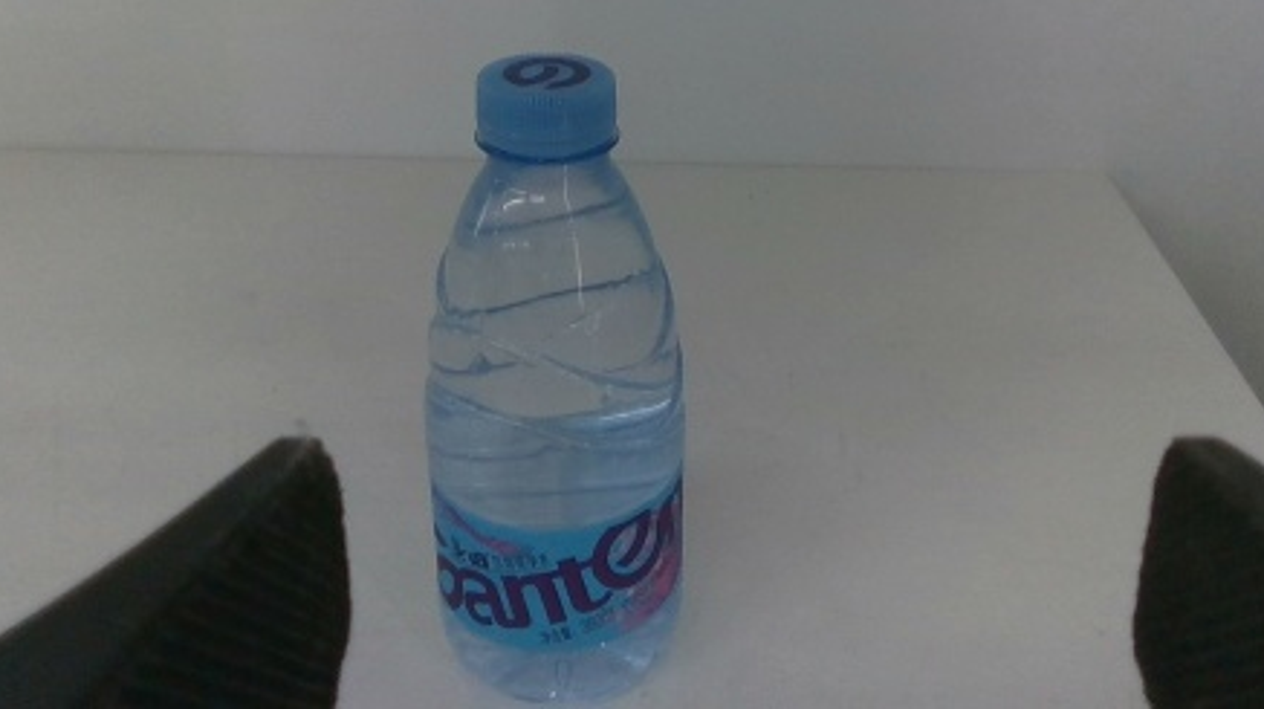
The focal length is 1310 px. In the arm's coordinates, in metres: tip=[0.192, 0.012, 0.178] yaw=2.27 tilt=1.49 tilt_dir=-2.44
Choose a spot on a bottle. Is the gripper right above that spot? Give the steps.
Bottle: pixel (556, 357)
Spot straight below the gripper: below the image
Offset right in the image ≈ -0.033 m
Offset up in the image ≈ 0.171 m
Image right, in the arm's axes = (cos(yaw), sin(yaw)) = (cos(2.27), sin(2.27)) = (-0.644, 0.765)
Image up, in the arm's axes = (-sin(yaw), cos(yaw)) = (-0.765, -0.644)
Move = offset right × image right + offset up × image up = -0.033 × (-0.644, 0.765) + 0.171 × (-0.765, -0.644) = (-0.110, -0.135) m
New position = tip + move = (0.192, 0.012) + (-0.110, -0.135) = (0.082, -0.123) m
Distance to move = √((-0.110)² + (-0.135)²) = 0.174 m
Lined up (within 0.02 m)? 0.174 ≥ 0.02, so no
